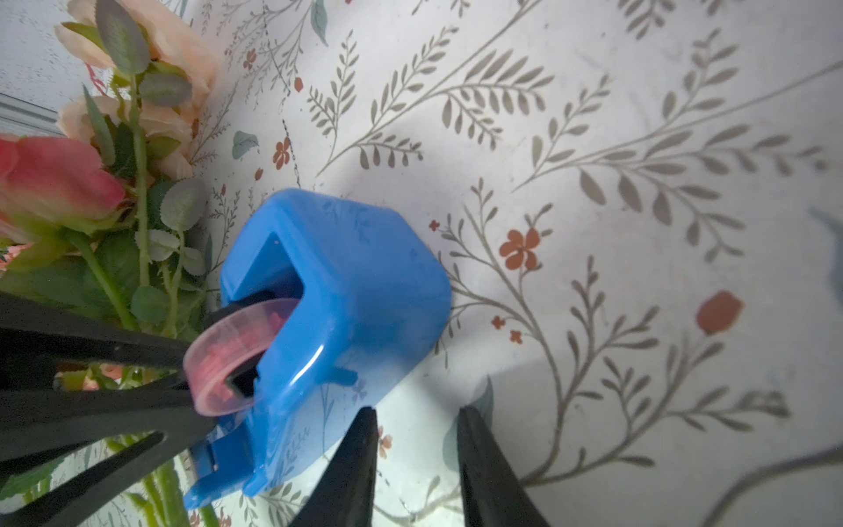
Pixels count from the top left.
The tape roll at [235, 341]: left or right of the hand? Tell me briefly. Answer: Left for the tape roll at [235, 341].
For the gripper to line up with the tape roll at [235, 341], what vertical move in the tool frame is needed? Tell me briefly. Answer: Estimate: 33 millimeters up.
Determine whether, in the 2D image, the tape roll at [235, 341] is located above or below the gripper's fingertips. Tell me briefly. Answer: The tape roll at [235, 341] appears above the gripper's fingertips in the 2D image.
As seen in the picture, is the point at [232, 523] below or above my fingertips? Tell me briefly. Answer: The point at [232, 523] appears below the fingertips in the picture.
